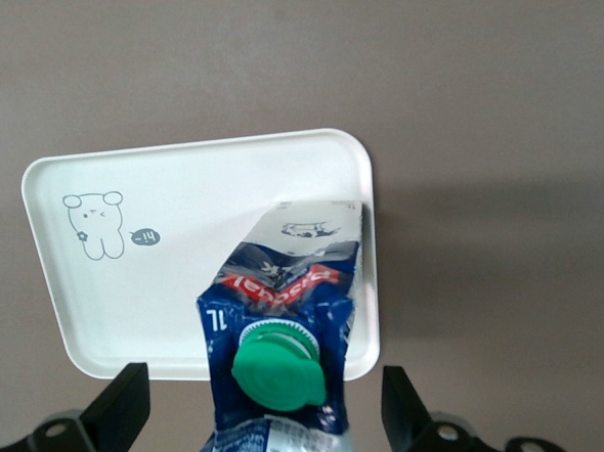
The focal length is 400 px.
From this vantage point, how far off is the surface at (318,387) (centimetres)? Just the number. 13.8
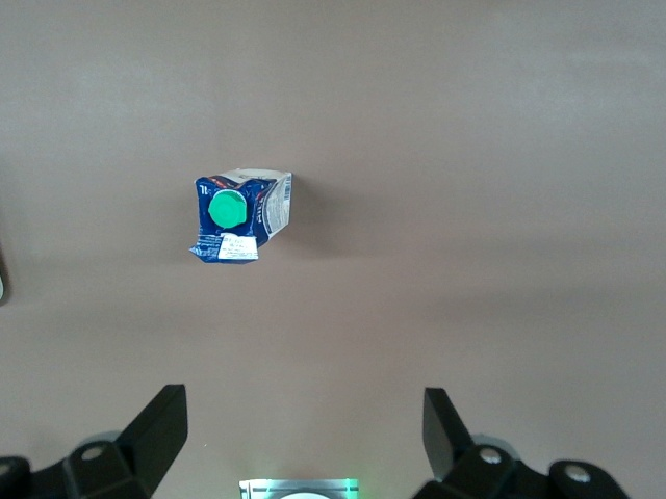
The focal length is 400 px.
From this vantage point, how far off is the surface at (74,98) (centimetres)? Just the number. 52.1
